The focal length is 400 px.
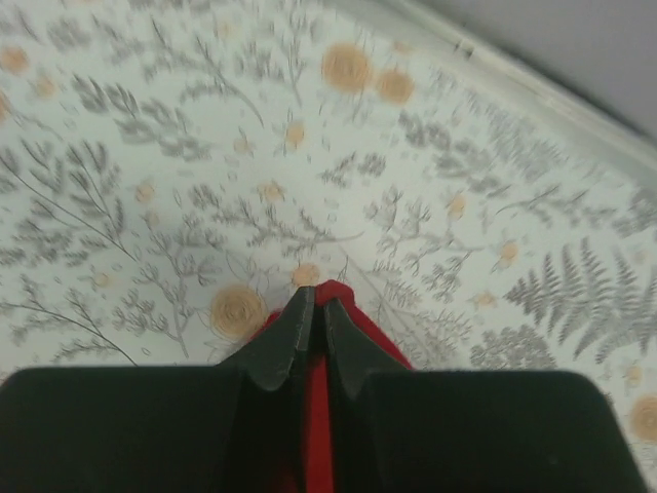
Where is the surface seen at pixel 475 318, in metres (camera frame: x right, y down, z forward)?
(0.123, 0.054, 0.318)

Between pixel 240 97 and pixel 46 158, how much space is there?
0.465 feet

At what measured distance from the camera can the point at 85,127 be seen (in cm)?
28.0

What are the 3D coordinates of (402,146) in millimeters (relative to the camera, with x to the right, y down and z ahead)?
(64, -81, 314)

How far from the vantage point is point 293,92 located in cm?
30.3

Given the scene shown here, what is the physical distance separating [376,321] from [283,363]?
233 mm

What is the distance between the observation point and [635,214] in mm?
343

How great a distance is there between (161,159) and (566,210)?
1.062 feet

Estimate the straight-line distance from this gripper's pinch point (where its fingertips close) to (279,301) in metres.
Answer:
0.150

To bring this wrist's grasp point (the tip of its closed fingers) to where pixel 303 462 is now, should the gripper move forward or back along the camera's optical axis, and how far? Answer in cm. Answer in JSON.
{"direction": "back", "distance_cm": 7.8}

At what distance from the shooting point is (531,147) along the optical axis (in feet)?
1.083

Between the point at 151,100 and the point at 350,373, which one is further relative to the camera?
the point at 151,100

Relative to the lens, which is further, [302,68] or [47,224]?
[302,68]

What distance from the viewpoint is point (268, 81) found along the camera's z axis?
30.0 centimetres

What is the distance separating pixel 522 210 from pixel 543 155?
0.166 ft

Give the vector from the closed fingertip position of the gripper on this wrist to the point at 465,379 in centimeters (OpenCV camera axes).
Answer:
(1.3, -0.7, -11.7)

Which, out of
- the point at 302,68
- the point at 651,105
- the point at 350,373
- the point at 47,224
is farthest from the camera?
the point at 651,105

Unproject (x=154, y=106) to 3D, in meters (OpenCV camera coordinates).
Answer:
(-0.119, -0.104, 0.288)

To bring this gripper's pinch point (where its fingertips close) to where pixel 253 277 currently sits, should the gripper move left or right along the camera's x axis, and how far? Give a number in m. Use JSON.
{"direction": "left", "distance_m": 0.048}

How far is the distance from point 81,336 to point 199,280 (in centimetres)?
8.8

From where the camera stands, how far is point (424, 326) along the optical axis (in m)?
0.311

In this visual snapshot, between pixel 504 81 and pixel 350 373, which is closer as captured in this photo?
pixel 350 373

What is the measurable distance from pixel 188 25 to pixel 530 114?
0.280 m

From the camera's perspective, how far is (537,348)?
12.79 inches

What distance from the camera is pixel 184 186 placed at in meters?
0.288

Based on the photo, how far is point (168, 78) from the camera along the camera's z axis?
0.290 metres

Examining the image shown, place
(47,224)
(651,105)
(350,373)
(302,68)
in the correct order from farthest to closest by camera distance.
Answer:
(651,105), (302,68), (47,224), (350,373)
